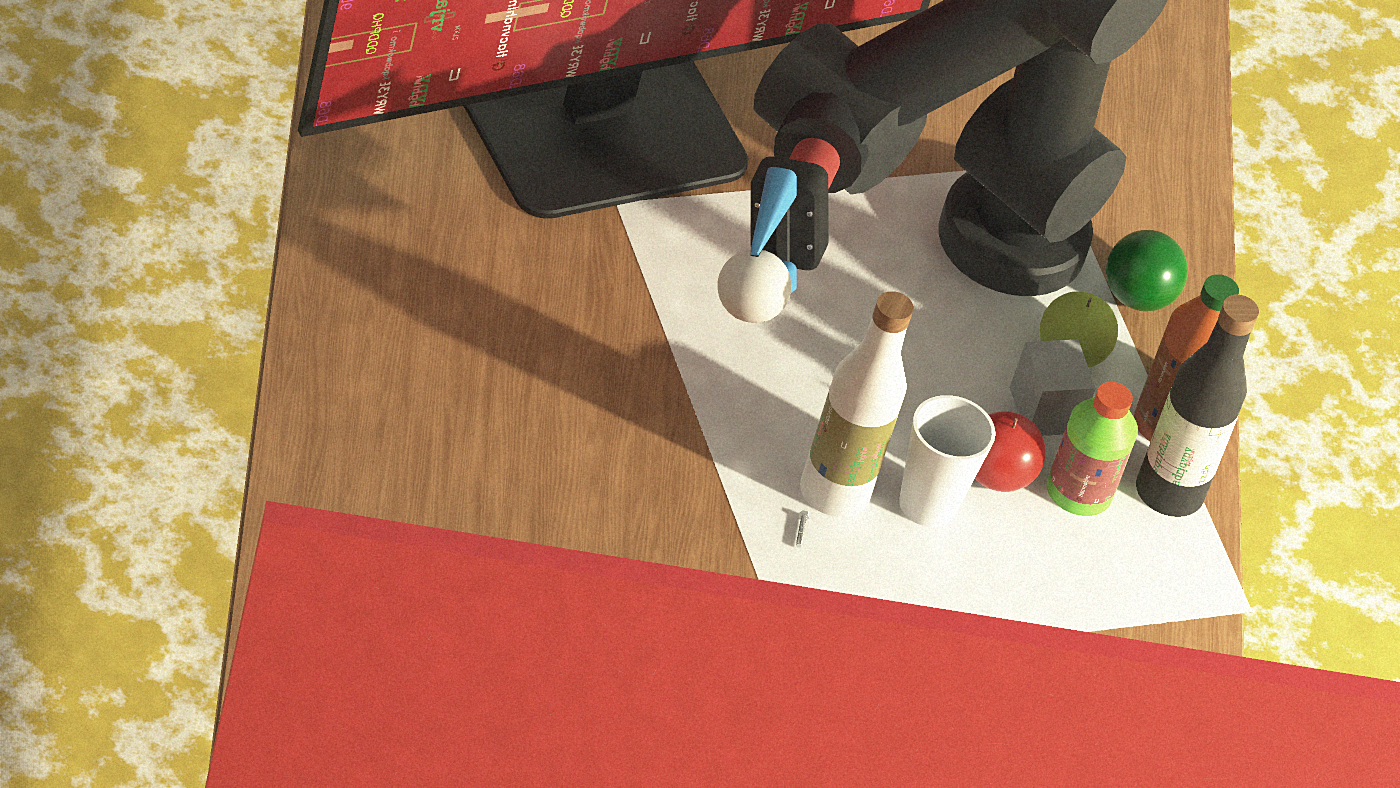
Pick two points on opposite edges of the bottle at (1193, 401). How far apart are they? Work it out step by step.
Actual span ≈ 5.8 cm
Opposite edges: (1170, 392), (1236, 417)
Span in the image = √((1236 - 1170)² + (417 - 392)²) = 71 px
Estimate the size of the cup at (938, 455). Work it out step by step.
Actual span ≈ 11.0 cm
Opposite edges: (907, 515), (968, 400)
Span in the image = √((968 - 907)² + (515 - 400)²) = 130 px
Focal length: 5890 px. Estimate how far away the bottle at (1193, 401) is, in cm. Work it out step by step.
Distance = focal length × actual span / span in the image = 5890 × 5.8 / 71 = 481.2 cm
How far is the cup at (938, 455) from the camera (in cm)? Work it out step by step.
Distance = focal length × actual span / span in the image = 5890 × 11.0 / 130 = 498.4 cm
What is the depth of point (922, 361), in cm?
501.6
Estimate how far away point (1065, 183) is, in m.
4.986
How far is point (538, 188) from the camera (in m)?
5.050
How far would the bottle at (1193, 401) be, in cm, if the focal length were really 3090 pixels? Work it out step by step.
Distance = focal length × actual span / span in the image = 3090 × 5.8 / 71 = 252.4 cm
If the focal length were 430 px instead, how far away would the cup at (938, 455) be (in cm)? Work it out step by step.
Distance = focal length × actual span / span in the image = 430 × 11.0 / 130 = 36.4 cm
